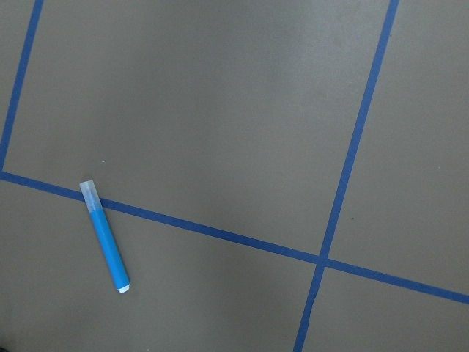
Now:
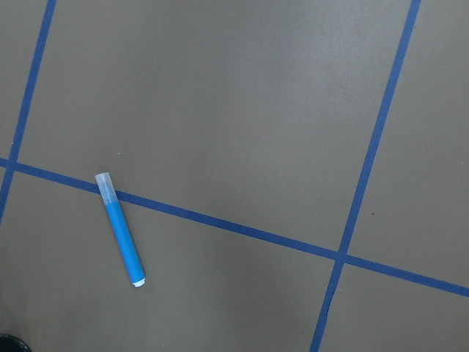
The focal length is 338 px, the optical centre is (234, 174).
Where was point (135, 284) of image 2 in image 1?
[119, 290]
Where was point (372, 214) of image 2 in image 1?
[352, 218]
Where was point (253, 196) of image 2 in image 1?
[235, 202]
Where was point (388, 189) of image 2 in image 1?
[367, 194]
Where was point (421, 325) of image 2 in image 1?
[400, 327]
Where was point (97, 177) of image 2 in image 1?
[81, 185]
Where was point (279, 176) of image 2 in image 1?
[260, 182]
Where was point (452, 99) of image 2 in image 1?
[428, 105]
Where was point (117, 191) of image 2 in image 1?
[101, 199]
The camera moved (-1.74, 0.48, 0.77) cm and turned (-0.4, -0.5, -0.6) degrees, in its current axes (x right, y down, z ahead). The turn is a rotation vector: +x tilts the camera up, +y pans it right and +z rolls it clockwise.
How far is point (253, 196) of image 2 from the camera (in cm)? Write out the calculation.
Same point in image 1: (235, 202)
Lens distortion: small
Without the rotation = (235, 202) rotated by (0.4, 0.5, 0.6) degrees = (238, 200)
Parallax in x = 238 - 253 = -15 px
Pixels from centre = 238 - 234 = 4 px
Depth = (focal length * move right - pixels from centre * move ahead) / parallax = (338 * (-1.74) - 4 * 0.77) / (-15) = (-588.12 - 3.08) / (-15) = -591.2 / (-15) = 39.4 cm
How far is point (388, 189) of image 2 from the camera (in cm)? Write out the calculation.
Same point in image 1: (367, 194)
Lens distortion: small
Without the rotation = (367, 194) rotated by (0.4, 0.5, 0.6) degrees = (370, 193)
Parallax in x = 370 - 388 = -18 px
Pixels from centre = 370 - 234 = 136 px
Depth = (focal length * move right - pixels from centre * move ahead) / parallax = (338 * (-1.74) - 136 * 0.77) / (-18) = (-588.12 - 104.72) / (-18) = -692.84 / (-18) = 38.5 cm
